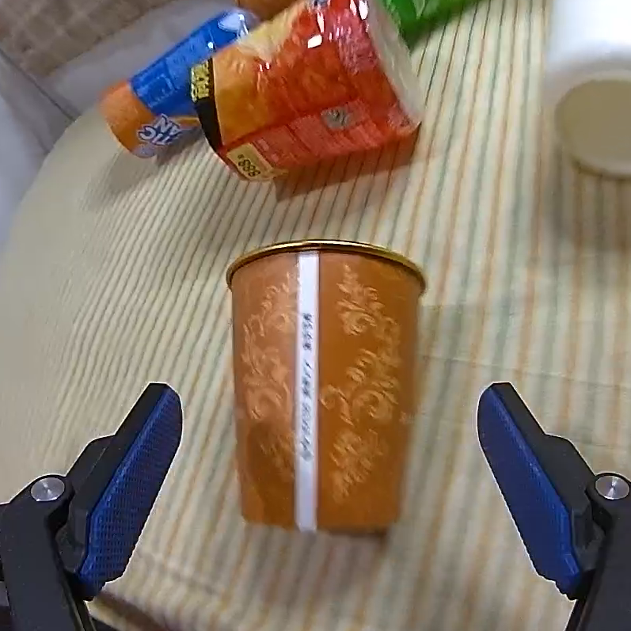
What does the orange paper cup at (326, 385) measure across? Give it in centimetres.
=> 5.6 cm
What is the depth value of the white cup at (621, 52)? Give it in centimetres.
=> 13.2 cm
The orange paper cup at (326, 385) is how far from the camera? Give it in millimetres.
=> 131 mm
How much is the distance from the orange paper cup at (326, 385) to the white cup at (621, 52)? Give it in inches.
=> 5.7 in
